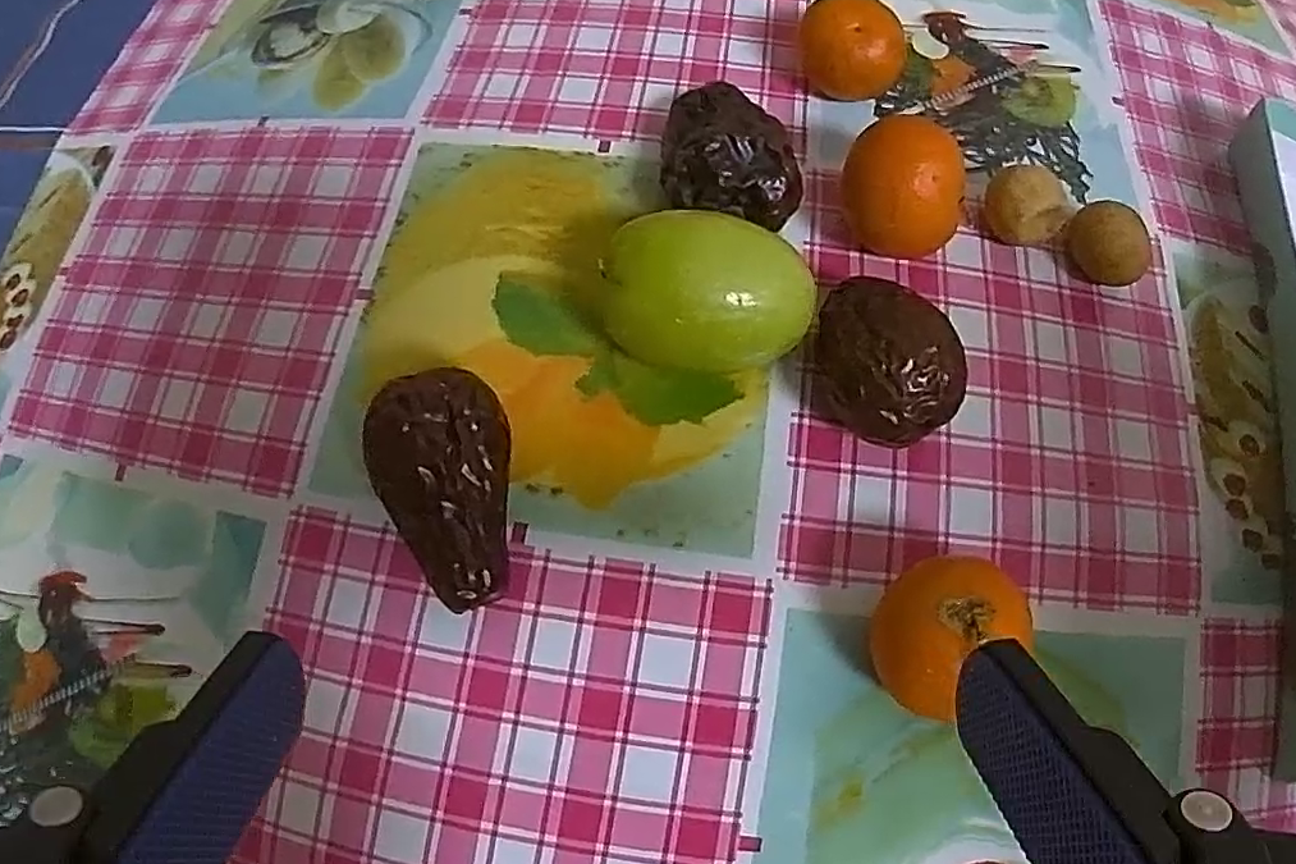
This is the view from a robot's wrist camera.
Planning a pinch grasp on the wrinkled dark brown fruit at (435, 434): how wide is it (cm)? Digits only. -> 3.1
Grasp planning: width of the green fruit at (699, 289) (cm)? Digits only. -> 5.0
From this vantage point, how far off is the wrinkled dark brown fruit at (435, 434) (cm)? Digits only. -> 16.7
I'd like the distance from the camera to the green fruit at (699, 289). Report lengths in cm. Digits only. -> 17.6
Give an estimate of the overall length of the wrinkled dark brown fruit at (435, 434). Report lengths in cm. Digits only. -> 5.1
